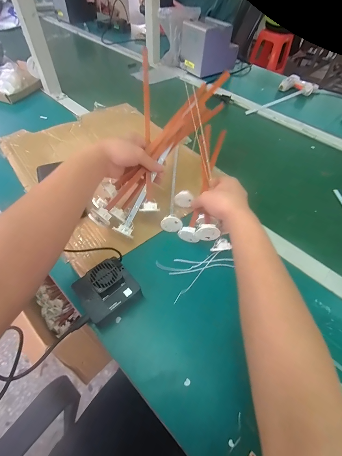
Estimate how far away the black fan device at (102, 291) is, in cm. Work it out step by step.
Edges: (85, 313), (133, 277)
Actual size ≈ 8.7 cm
Size in the image = √((133 - 85)² + (313 - 277)²) = 60 px
Focal length ≈ 230 px
Distance = focal length · actual size / size in the image = 230 · 8.7 / 60 = 33.3 cm
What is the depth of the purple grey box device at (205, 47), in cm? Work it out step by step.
Edges: (207, 16), (207, 76)
Actual size ≈ 22.3 cm
Size in the image = 76 - 16 = 60 px
Distance = focal length · actual size / size in the image = 230 · 22.3 / 60 = 85.5 cm
